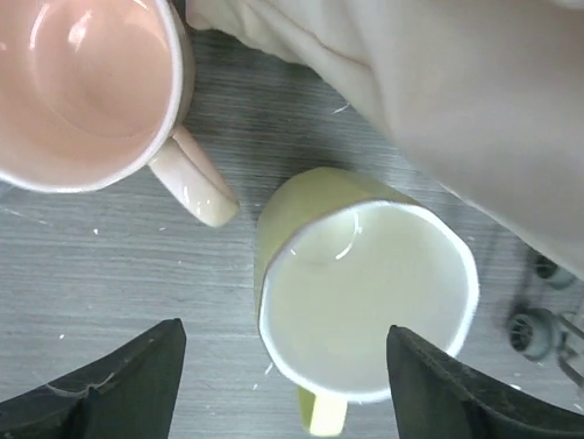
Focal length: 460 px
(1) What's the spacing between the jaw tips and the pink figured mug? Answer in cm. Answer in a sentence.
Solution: The pink figured mug is located 17.1 centimetres from the end effector's fingertips.
